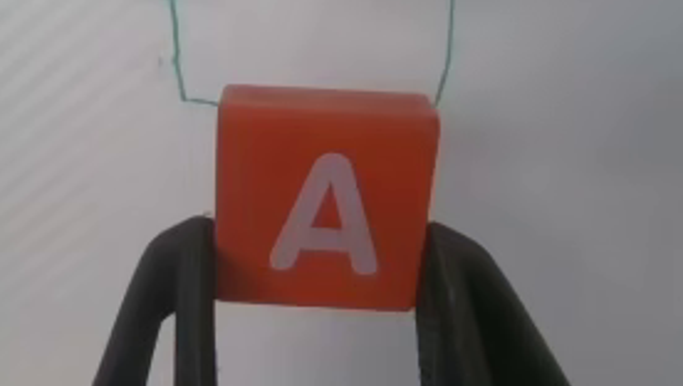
What's the camera depth reading for the block at (x=325, y=196)?

11.4 centimeters

How far is point (x=8, y=38) from me, looking through this camera?

17.0 centimeters

Find the distance between point (x=481, y=184) and the block at (x=325, y=196).

7.9 centimeters

From where this photo was taken, how far away is point (x=53, y=13)?

16.9 centimeters

